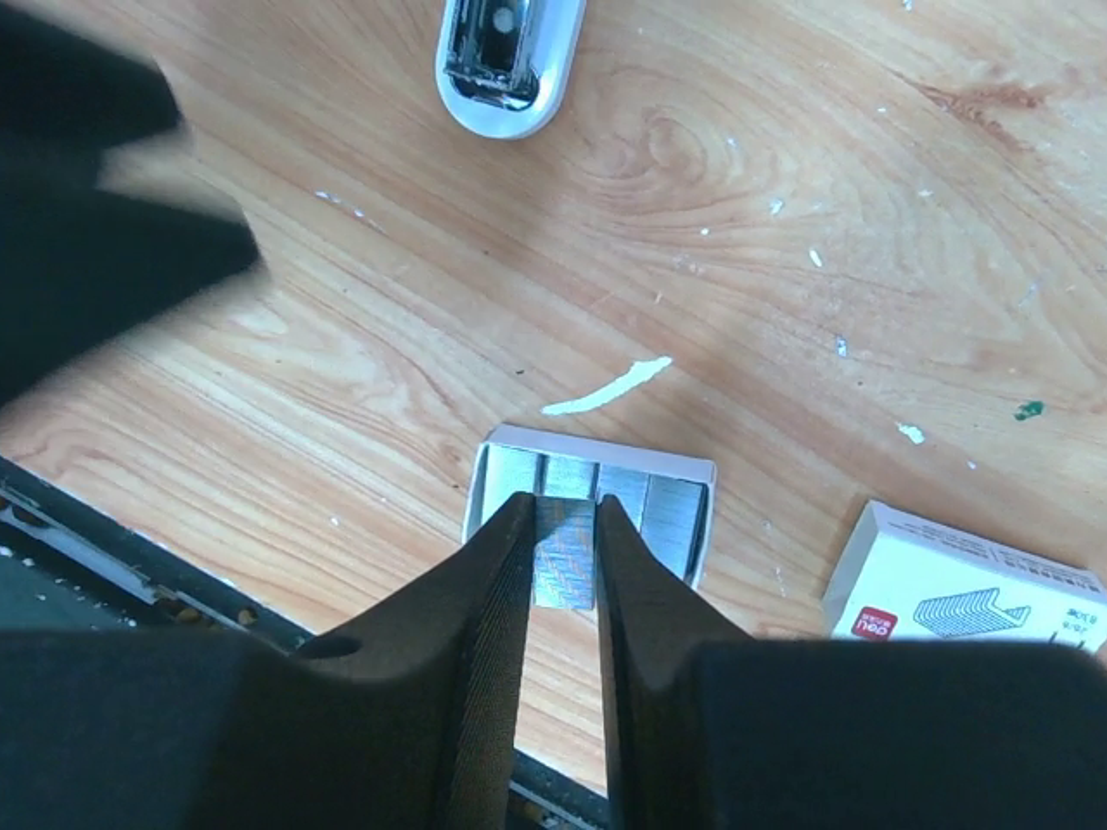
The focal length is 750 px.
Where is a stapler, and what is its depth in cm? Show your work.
Pixel: (505, 44)
Edge pixels: (436, 70), (569, 70)
Span in the image = 569 - 436 = 133 px
True span ~ 2.8 cm
Depth = focal length * true span / span in the image = 750 * 2.8 / 133 = 15.8 cm
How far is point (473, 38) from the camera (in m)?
0.150
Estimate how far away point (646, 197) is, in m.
0.166
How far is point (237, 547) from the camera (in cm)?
21.3
